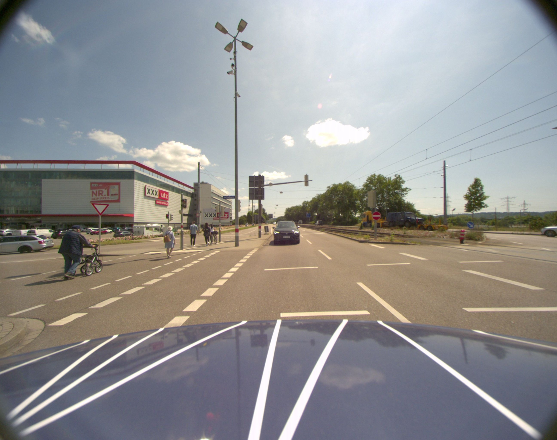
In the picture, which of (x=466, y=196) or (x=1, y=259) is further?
(x=466, y=196)

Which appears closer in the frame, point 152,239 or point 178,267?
point 178,267

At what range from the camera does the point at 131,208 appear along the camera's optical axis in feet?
255

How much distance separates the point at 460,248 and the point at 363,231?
18723mm

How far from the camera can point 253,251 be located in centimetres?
1144

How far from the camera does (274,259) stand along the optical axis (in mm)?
8466

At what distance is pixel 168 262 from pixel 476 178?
143ft

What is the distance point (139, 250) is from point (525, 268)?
64.7ft

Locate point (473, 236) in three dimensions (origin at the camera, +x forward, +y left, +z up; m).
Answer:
(14.05, -13.93, -1.02)

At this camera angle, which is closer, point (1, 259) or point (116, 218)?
point (1, 259)

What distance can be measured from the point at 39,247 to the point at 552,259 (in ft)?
101

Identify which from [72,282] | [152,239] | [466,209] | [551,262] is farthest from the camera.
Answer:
[466,209]

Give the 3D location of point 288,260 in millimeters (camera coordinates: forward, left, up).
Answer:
(8478, -408, -1645)

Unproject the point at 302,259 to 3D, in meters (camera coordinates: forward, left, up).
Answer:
(8.49, -0.99, -1.62)

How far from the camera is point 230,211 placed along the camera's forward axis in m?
58.0

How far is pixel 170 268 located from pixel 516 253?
1505 cm

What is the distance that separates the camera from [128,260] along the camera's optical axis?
1003 centimetres

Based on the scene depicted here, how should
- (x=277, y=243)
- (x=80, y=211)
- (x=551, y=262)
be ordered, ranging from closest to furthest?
1. (x=551, y=262)
2. (x=277, y=243)
3. (x=80, y=211)

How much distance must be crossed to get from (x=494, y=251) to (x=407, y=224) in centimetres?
2720

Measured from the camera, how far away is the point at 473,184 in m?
31.5

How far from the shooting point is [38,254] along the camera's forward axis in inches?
577

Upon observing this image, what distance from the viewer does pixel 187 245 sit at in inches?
677

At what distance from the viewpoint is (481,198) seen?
30.1 meters
